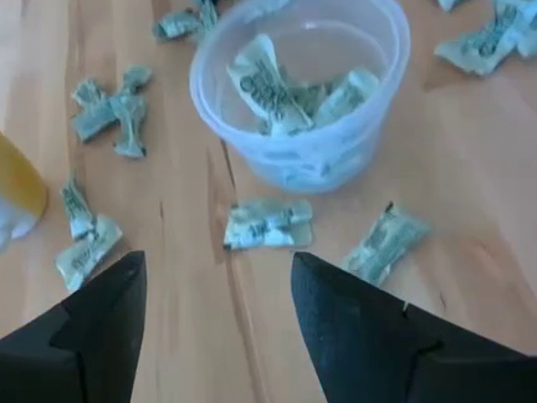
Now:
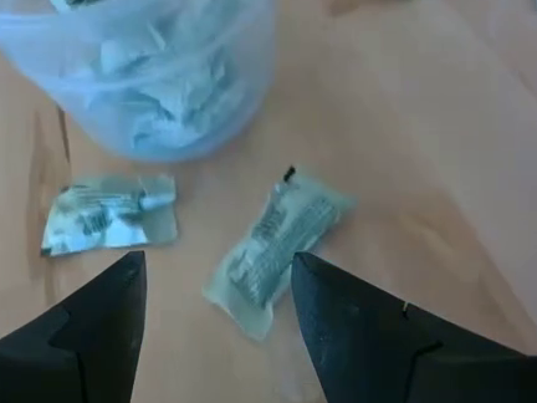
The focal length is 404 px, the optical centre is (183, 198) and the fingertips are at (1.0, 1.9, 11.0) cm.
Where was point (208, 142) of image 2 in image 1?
[334, 182]
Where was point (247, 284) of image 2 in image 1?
[361, 273]
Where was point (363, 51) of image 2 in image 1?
[447, 120]
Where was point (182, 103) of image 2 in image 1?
[322, 163]
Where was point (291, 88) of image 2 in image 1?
[393, 145]
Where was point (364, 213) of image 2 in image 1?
[439, 236]
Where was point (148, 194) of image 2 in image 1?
[295, 214]
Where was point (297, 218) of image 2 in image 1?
[394, 236]
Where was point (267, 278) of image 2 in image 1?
[374, 271]
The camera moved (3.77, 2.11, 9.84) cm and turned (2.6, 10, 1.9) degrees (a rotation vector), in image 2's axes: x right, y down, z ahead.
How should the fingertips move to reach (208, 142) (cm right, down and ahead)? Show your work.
Match in image 1: (334, 182)
Lens distortion: small
Without the rotation = (334, 182) rotated by (-2.6, -10, -1.9) degrees = (257, 197)
Disparity in y = 197 - 142 = 55 px
Pixels from centre = 197 - 198 = -1 px
Depth = (focal length * move down - pixels from centre * move ahead) / disparity = (404 * 2.11 - (-1) * 9.84) / 55 = (852.44 - (-9.84)) / 55 = 862.28 / 55 = 15.7 cm
Right of the camera = (x - centre x) * depth / focal length = (208 - 183) * 15.7 / 404 = 1.0 cm
Down from the camera = (y - centre y) * depth / focal length = (142 - 198) * 15.7 / 404 = -2.2 cm
Offset = (right, down, depth) - fingertips = (1.0, -2.2, 15.7) - (1.0, 1.9, 11.0) = (0.0, -4.1, 4.7) cm
Between the fingers? no
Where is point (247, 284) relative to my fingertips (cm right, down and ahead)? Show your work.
Match in image 1: (361, 273)
Lens distortion: small
Without the rotation = (361, 273) rotated by (-2.6, -10, -1.9) degrees = (286, 283)
Disparity in x = 286 - 247 = 39 px
Pixels from centre = 286 - 183 = 103 px
Depth = (focal length * move right - pixels from centre * move ahead) / disparity = (404 * 3.77 - 103 * 9.84) / 39 = (1523.08 - 1013.52) / 39 = 509.56 / 39 = 13.1 cm
Right of the camera = (x - centre x) * depth / focal length = (247 - 183) * 13.1 / 404 = 2.1 cm
Down from the camera = (y - centre y) * depth / focal length = (284 - 198) * 13.1 / 404 = 2.8 cm
Offset = (right, down, depth) - fingertips = (2.1, 2.8, 13.1) - (1.0, 1.9, 11.0) = (1.1, 0.9, 2.1) cm
Between the fingers? no
